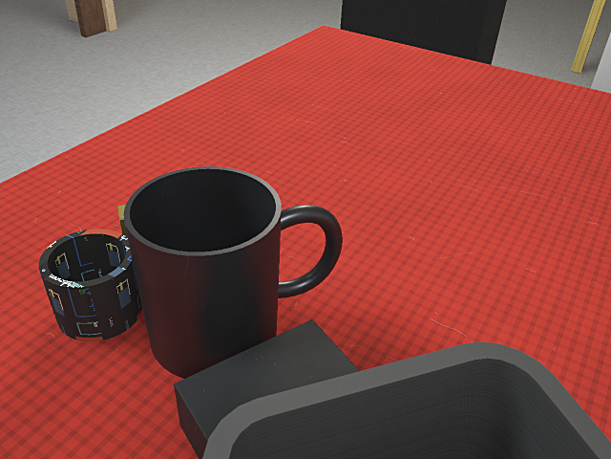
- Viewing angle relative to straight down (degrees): 53
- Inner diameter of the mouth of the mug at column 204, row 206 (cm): 7.2
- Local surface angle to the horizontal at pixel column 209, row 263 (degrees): 90
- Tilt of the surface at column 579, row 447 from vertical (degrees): 0
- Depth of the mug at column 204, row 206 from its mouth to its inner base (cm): 8.9
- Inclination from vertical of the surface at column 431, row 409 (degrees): 0
